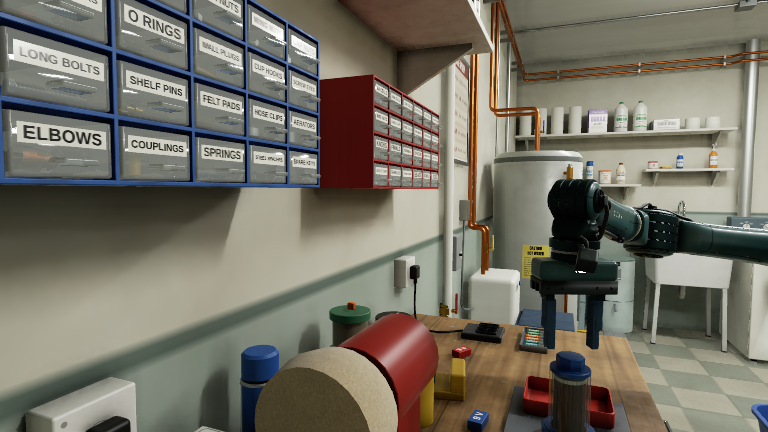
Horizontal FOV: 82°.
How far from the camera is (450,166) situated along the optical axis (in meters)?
1.767

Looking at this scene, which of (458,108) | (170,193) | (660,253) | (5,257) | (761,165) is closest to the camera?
(5,257)

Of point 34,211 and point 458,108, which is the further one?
point 458,108

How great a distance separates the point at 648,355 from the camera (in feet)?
11.412

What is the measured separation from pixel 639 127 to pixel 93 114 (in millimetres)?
4508

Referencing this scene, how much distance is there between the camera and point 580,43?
12.764ft

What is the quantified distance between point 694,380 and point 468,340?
2.733 meters

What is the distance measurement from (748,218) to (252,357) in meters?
4.573

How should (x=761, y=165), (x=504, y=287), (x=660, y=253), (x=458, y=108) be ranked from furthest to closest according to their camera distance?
(x=761, y=165), (x=504, y=287), (x=458, y=108), (x=660, y=253)

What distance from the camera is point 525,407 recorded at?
796 mm

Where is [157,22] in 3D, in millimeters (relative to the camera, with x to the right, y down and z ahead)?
(-189, -161, 366)

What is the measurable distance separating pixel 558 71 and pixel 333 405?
4568mm

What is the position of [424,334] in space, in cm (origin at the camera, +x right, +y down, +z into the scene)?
(5.8, 17.1, 63.3)

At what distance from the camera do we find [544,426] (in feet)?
2.190

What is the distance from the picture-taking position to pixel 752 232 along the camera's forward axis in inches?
30.49

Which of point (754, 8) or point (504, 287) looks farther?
point (754, 8)

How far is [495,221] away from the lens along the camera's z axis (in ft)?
9.130

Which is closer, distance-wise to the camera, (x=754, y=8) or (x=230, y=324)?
(x=230, y=324)

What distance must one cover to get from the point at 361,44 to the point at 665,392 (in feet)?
9.900

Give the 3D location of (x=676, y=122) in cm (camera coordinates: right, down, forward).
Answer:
(257.8, -82.4, 387.3)

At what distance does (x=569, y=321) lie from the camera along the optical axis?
219.9 cm

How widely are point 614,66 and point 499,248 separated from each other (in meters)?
2.588

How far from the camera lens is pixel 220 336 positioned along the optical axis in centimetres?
64.0
